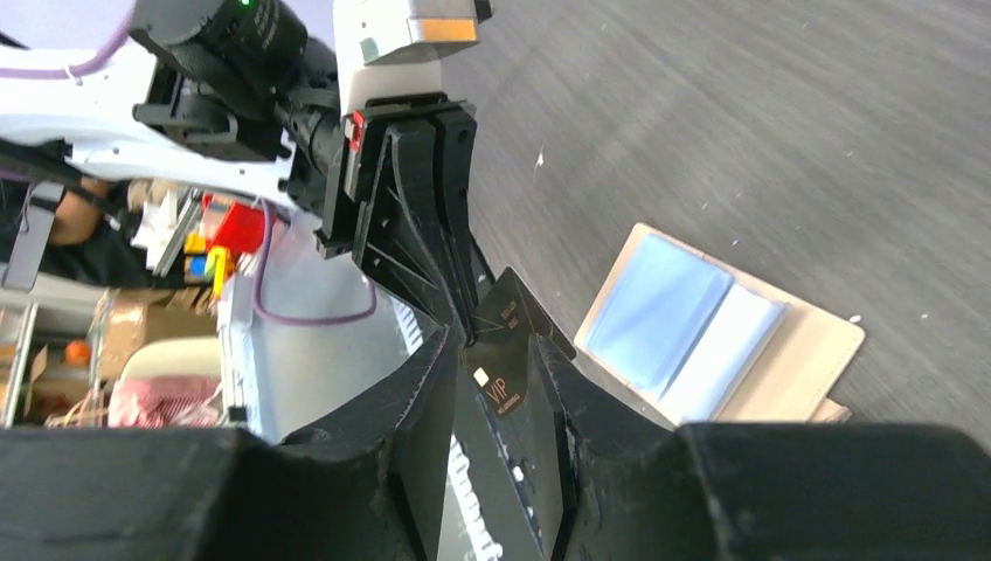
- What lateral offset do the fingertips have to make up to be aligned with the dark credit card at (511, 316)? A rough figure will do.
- 1 centimetre right
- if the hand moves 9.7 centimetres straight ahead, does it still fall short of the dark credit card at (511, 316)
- no
